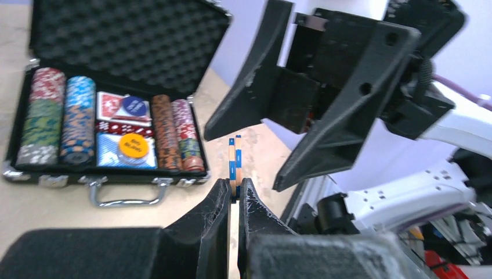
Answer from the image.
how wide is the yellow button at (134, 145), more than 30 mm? yes
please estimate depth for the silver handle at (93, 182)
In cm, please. 35.7
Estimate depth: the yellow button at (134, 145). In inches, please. 16.7
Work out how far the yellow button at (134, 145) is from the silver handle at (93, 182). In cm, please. 9.0
